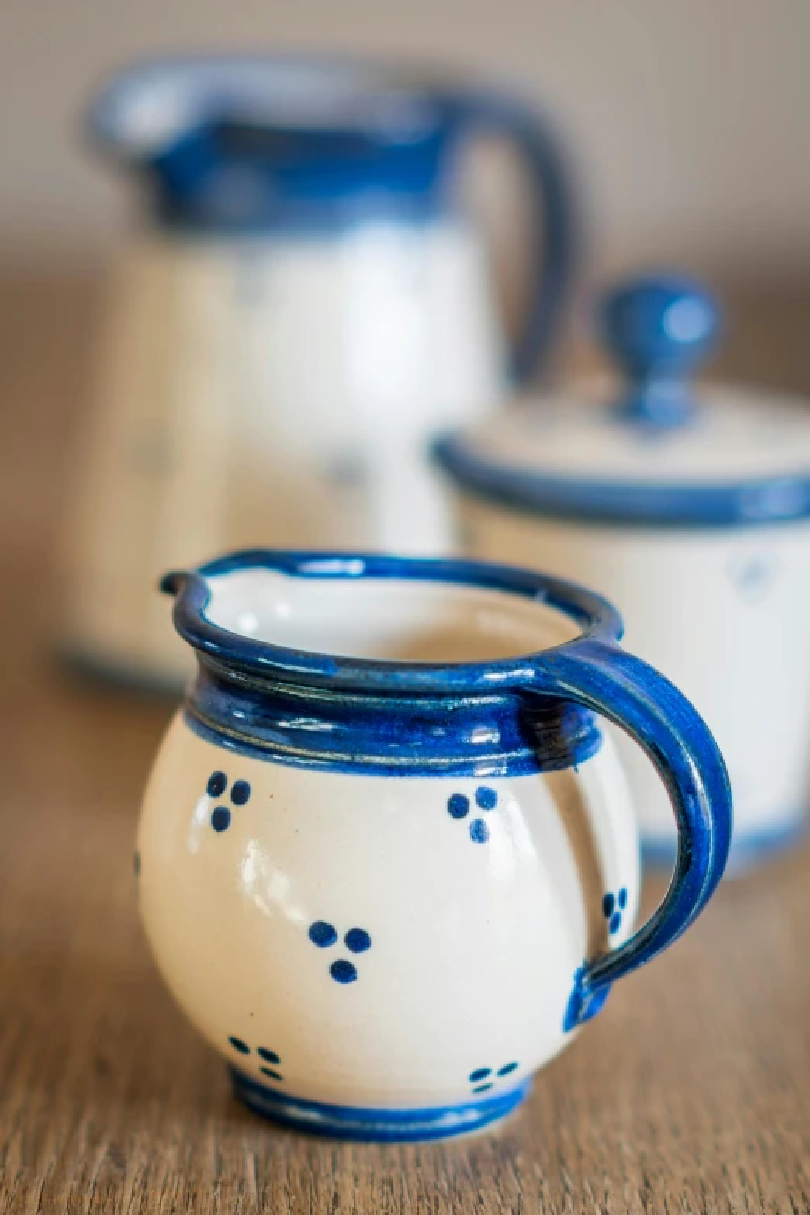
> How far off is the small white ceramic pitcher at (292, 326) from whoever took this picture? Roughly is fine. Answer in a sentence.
The camera sees the small white ceramic pitcher at (292, 326) at a depth of 610 mm.
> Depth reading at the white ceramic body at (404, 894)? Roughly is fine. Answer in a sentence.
Along the camera's viewing axis, the white ceramic body at (404, 894) is 373 mm out.
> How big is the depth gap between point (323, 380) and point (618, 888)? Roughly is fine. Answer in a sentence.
Along the viewing axis, point (323, 380) lies beyond point (618, 888) by 221 mm.
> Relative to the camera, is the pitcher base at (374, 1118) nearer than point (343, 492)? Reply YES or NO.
YES.
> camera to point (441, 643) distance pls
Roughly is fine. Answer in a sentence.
The camera is separated from point (441, 643) by 431 mm.
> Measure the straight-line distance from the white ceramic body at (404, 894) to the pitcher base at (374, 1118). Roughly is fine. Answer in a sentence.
The segment joining the white ceramic body at (404, 894) and the pitcher base at (374, 1118) has a length of 49 mm.
